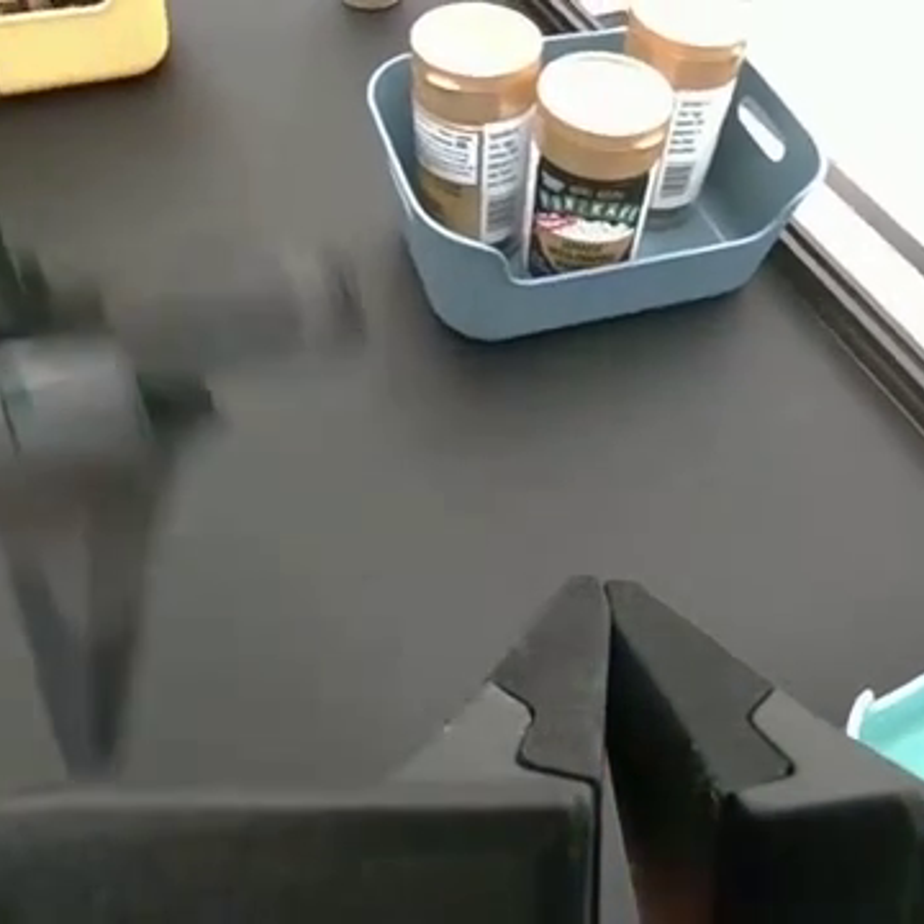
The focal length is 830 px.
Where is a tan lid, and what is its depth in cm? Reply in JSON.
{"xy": [478, 39], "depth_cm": 36.5}
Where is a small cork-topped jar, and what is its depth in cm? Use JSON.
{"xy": [604, 91], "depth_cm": 35.3}
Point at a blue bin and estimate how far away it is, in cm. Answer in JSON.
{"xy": [699, 257], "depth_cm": 40.3}
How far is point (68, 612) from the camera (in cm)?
15.0
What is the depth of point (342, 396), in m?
0.394
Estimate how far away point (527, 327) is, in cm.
40.6
